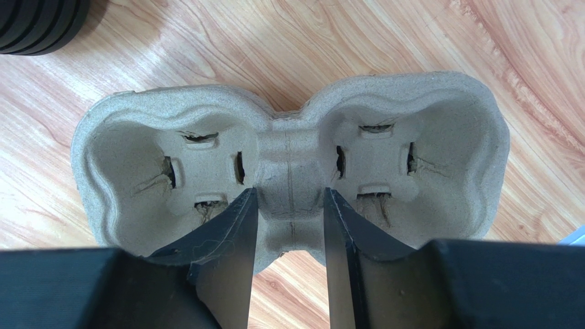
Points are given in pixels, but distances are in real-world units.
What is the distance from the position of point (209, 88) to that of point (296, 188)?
0.06 metres

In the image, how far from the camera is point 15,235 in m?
0.24

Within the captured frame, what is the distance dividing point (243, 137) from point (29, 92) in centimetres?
15.9

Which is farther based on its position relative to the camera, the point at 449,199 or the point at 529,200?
the point at 529,200

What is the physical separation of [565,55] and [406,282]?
0.24 meters

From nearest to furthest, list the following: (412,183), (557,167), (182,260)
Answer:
1. (182,260)
2. (412,183)
3. (557,167)

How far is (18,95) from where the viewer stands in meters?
0.20

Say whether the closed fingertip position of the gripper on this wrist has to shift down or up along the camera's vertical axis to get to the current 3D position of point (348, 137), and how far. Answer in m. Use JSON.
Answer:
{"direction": "up", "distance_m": 0.033}

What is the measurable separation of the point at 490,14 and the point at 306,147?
0.518 ft

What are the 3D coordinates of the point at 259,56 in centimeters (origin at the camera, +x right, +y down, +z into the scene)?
(-1.9, -7.1, 19.7)

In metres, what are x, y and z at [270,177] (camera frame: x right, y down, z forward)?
(-0.009, 0.007, 0.144)

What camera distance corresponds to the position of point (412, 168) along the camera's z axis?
0.608 feet

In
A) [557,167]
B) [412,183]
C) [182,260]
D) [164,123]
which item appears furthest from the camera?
[557,167]

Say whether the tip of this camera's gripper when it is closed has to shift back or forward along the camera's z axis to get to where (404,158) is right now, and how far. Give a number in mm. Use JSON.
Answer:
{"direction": "forward", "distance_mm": 35}

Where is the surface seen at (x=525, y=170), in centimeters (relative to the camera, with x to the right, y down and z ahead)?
(18.1, 0.5, 22.3)

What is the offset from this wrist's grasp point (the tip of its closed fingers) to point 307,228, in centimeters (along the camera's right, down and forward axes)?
(1.0, 1.7, 0.6)

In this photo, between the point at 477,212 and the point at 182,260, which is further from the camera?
the point at 477,212

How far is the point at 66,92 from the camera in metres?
0.20

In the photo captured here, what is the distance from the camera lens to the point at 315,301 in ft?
0.87

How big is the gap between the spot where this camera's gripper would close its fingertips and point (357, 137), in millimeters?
62

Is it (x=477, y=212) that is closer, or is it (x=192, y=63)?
(x=477, y=212)

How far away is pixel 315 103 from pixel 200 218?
113 millimetres

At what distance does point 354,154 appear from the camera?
18.4 cm

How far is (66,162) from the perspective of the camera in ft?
0.73

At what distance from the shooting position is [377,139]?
181 millimetres

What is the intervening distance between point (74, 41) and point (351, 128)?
0.19m

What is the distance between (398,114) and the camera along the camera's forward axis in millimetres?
140
